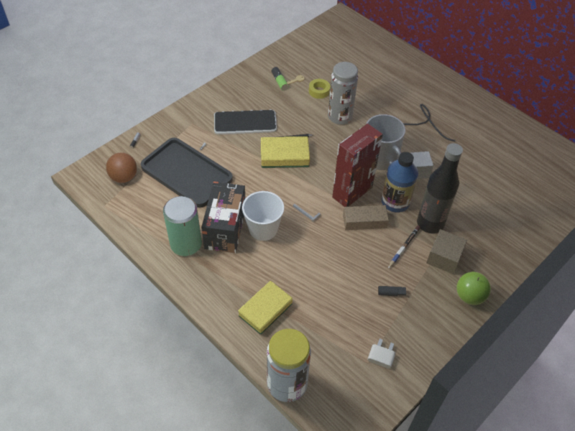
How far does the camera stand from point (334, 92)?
1.520 meters

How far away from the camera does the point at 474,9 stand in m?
1.569

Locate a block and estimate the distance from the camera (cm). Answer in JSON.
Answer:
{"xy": [422, 164], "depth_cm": 146.8}

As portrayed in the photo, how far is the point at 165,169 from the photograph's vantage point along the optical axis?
1.493 m

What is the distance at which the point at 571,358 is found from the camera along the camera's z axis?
218.0cm

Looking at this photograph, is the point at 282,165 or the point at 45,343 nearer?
the point at 282,165

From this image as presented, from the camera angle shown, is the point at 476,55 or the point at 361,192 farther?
the point at 476,55

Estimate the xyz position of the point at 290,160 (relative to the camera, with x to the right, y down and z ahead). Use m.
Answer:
(0.007, -0.124, 1.489)

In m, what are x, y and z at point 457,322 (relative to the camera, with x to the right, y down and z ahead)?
(0.329, 0.208, 1.278)

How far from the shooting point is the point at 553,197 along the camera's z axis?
147.4cm

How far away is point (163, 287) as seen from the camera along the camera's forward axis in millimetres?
1311

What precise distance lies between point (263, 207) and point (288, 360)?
0.421 meters

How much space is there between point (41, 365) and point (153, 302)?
40.6 centimetres

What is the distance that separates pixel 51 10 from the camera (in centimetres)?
324.4

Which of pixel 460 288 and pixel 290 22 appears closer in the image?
pixel 460 288

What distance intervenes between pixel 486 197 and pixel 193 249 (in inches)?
25.84

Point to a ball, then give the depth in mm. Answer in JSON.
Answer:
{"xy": [121, 167], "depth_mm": 1421}

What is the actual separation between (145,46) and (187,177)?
1.817 m

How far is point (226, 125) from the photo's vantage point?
5.168 ft
